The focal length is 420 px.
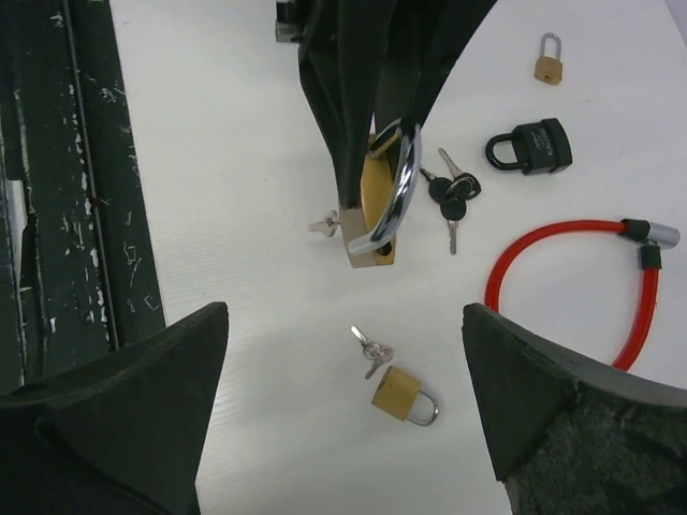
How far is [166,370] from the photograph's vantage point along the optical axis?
99 mm

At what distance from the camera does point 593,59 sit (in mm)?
515

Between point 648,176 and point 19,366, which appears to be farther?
point 648,176

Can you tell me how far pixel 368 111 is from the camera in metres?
0.185

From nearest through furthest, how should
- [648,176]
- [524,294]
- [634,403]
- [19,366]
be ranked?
[634,403]
[19,366]
[524,294]
[648,176]

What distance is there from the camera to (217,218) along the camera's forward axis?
0.378 meters

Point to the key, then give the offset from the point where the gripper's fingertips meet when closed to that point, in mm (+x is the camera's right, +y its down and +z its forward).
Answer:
(325, 225), offset (-19, -52, 236)

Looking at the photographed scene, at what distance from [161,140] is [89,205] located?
0.282ft

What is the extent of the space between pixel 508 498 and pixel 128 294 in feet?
1.121

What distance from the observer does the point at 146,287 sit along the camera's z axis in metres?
0.360

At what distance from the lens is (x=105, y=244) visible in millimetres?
366

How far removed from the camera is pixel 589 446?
0.234ft

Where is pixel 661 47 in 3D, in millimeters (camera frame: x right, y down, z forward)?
(411, -281, 544)

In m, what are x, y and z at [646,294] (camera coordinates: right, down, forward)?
(0.314, 0.034, 0.436)

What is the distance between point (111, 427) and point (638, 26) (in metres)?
0.718

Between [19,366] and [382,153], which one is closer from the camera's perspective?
[382,153]

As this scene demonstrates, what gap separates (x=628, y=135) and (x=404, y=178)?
477mm

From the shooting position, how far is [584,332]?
1.378ft
